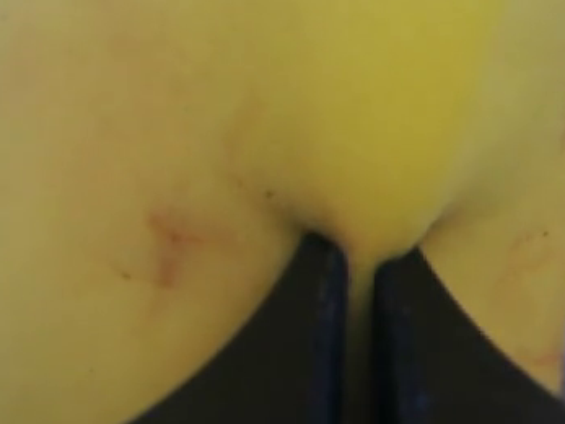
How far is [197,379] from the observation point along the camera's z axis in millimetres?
80

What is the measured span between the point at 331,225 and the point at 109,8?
0.194 ft

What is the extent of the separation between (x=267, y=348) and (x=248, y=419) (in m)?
0.01

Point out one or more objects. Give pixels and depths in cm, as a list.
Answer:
- sponge (236, 61): 13.5 cm

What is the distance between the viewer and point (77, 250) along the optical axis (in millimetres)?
145

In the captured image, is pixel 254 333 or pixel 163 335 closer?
pixel 254 333

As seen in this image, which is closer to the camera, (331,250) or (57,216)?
(331,250)

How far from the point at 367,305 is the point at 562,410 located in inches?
1.51

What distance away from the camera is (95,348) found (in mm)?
142

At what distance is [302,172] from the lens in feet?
0.42

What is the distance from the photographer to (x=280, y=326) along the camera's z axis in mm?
91

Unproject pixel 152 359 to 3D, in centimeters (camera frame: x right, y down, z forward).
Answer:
(-2.1, 2.4, 13.9)

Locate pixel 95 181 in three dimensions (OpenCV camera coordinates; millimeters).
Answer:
(-33, -6, 145)

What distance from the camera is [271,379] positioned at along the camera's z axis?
7.9 centimetres

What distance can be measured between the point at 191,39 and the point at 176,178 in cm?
2.4

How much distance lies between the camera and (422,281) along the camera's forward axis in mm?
101

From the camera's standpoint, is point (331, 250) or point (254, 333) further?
point (331, 250)

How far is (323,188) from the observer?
0.409ft
